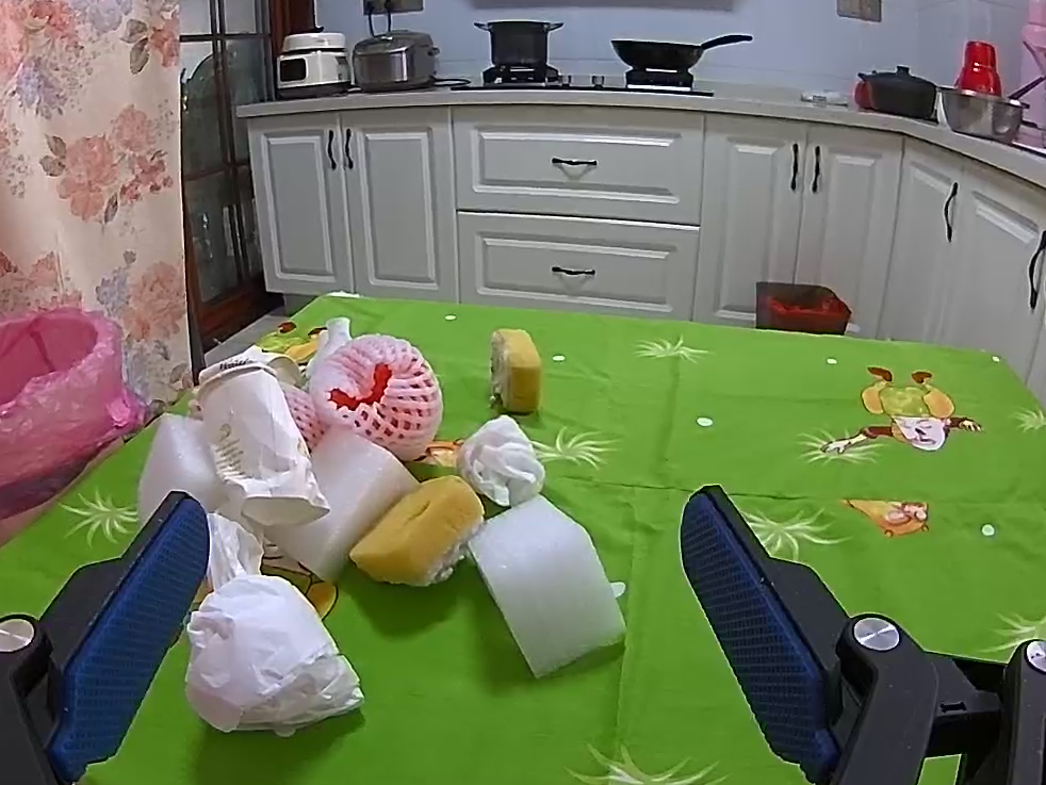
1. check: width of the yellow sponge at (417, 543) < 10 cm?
yes
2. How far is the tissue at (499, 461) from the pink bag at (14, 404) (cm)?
approximately 34.3 cm
